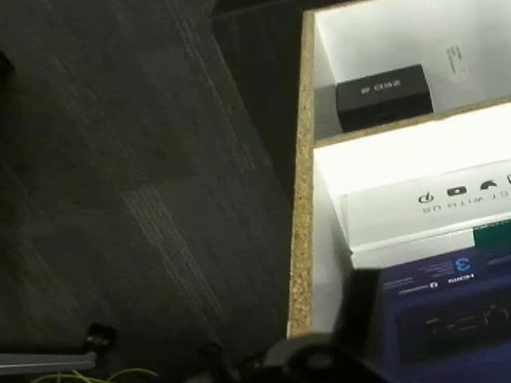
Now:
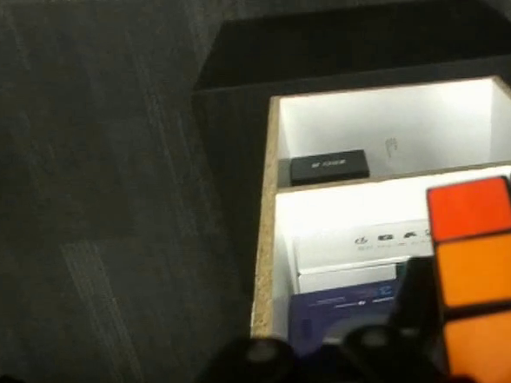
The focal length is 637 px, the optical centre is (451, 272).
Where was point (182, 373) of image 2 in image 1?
[262, 310]
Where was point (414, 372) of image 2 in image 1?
on the gripper
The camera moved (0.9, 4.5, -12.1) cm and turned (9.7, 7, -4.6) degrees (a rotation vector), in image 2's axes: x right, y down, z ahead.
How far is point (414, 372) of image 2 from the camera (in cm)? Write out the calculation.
In image 1: it moves with the camera, so can't triangulate
Estimated depth ≈ 10.5 cm
